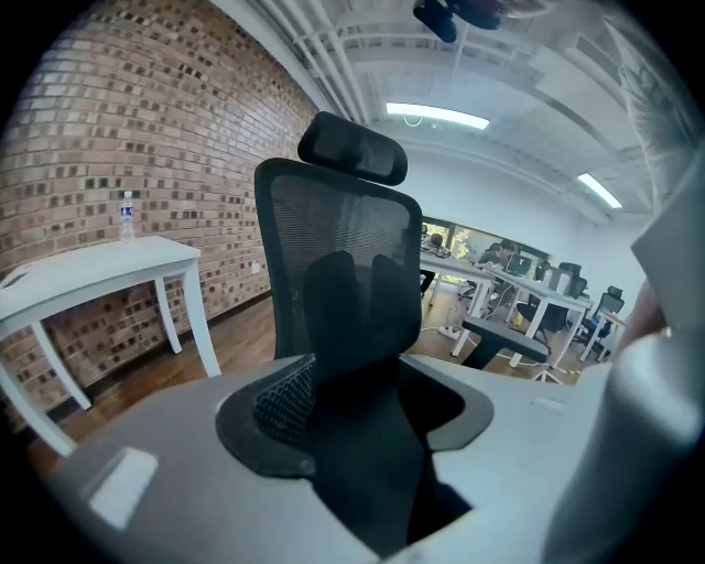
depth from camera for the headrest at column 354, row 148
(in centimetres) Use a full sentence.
The distance between the camera and the headrest at column 354, row 148 comes out to 41.2 centimeters.

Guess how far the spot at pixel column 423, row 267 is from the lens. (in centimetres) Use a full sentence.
The spot at pixel column 423, row 267 is at a depth of 109.2 centimeters.

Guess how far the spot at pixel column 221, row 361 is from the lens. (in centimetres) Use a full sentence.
The spot at pixel column 221, row 361 is at a depth of 81.4 centimeters.

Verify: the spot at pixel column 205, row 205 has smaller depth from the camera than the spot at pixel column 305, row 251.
no

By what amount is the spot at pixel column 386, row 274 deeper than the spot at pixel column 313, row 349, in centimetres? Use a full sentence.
The spot at pixel column 386, row 274 is farther from the camera than the spot at pixel column 313, row 349 by 10.8 centimeters.

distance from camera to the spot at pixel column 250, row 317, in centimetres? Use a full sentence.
In this image, the depth of the spot at pixel column 250, row 317 is roughly 131.8 centimeters.

